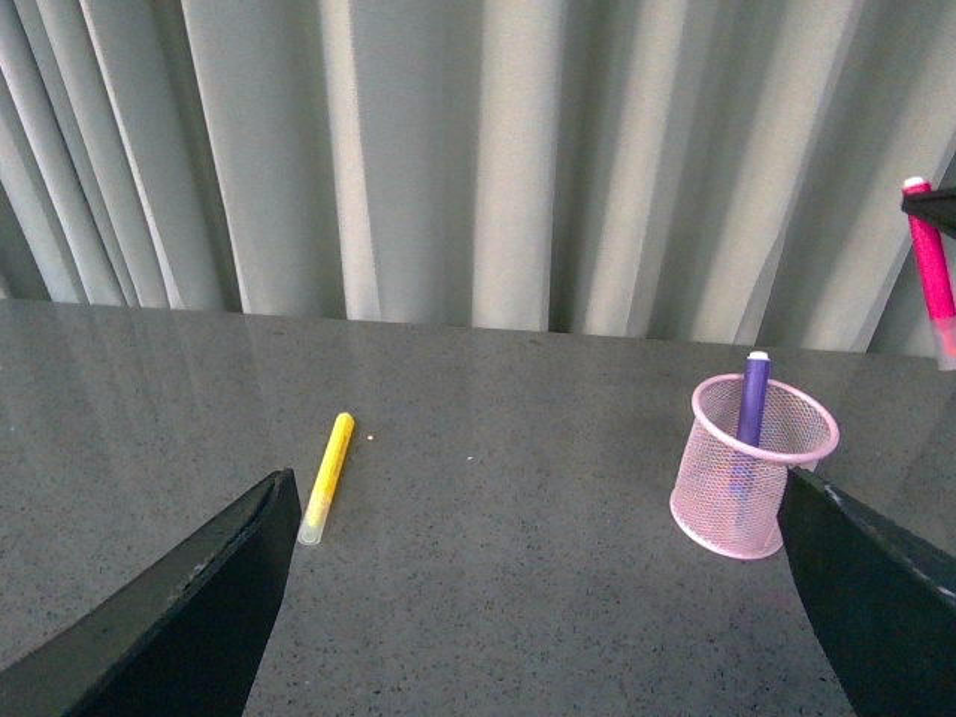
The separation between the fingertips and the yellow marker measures 0.340 m.
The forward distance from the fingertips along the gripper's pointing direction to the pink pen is 0.201 m.
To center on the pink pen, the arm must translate right.
